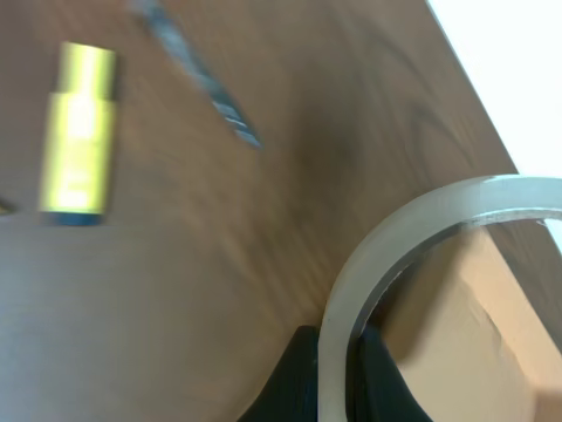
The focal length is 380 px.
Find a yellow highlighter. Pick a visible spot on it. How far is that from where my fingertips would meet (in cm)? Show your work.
Where the fingertips would meet: at (329, 346), depth ≈ 9.5 cm
Yellow highlighter: at (81, 106), depth ≈ 23.8 cm
Forward = object depth - fingertip depth = 23.8 - 9.5 = 14.3 cm
Right of the fingertips ≈ -15.8 cm
Down from the fingertips ≈ -10.0 cm
Straight-line distance = √(forward² + right² + down²) = √(14.3² + (-15.8)² + (-10.0)²) = 23.5 cm
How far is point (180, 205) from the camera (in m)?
0.274
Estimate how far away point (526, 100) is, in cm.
41.8
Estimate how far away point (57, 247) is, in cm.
23.6
